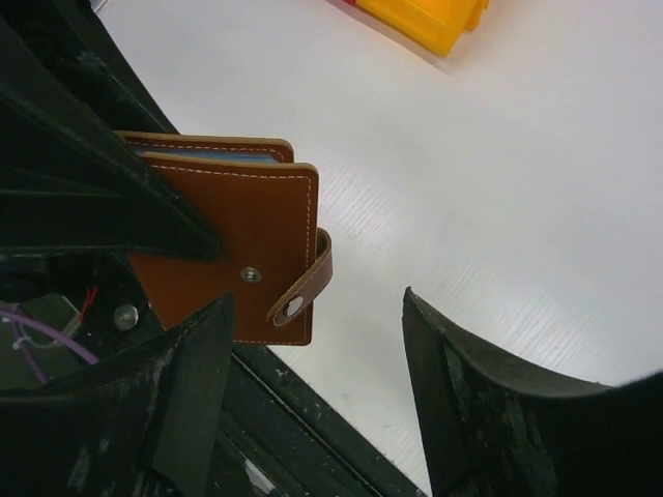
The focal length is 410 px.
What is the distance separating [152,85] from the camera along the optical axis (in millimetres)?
499

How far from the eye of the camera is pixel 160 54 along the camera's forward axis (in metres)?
0.504

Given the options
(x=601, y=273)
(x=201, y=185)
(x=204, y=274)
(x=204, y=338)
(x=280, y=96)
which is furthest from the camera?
(x=280, y=96)

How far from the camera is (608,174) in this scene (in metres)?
0.396

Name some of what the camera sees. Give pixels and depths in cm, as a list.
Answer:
- orange bin [425, 21]: 40.9 cm
- card holder [250, 250]: 15.5 cm

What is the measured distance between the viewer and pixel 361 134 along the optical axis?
17.49 inches

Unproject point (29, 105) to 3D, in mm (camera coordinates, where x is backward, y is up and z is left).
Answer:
(-101, 37, 77)

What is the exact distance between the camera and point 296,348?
1.384 ft

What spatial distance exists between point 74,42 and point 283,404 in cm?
37.3

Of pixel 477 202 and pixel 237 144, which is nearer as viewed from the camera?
pixel 237 144

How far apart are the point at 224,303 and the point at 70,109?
2.76 inches

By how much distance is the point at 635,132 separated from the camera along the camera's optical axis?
39.7cm

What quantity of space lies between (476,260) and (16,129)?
0.375m

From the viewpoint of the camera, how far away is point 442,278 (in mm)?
408

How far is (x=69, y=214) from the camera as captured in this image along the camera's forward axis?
135 mm

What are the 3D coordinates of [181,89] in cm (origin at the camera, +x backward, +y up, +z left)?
(-49.1, 19.6, 18.6)

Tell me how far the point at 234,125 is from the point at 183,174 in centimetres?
36.6

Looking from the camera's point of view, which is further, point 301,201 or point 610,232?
point 610,232
